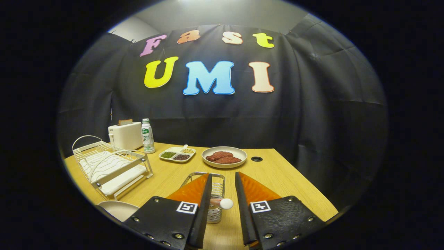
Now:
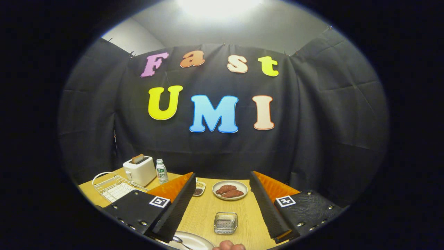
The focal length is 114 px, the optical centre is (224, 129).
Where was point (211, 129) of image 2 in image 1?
[206, 91]
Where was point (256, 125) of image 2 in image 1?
[254, 88]
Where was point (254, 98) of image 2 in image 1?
[250, 64]
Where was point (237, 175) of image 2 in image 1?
[236, 145]
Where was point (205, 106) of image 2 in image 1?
[199, 70]
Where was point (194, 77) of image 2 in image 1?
[189, 49]
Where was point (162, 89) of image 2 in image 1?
[159, 61]
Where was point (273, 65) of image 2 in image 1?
[268, 39]
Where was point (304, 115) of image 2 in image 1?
[305, 81]
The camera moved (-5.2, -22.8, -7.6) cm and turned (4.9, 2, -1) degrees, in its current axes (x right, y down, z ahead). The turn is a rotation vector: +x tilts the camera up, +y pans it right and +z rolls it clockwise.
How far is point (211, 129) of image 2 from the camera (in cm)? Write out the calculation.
Same point in image 1: (206, 91)
Lens distortion: too large to triangulate
Estimated depth ~ 82.2 cm
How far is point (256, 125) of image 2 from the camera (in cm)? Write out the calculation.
Same point in image 1: (254, 88)
Lens distortion: too large to triangulate
Estimated depth ~ 84.9 cm
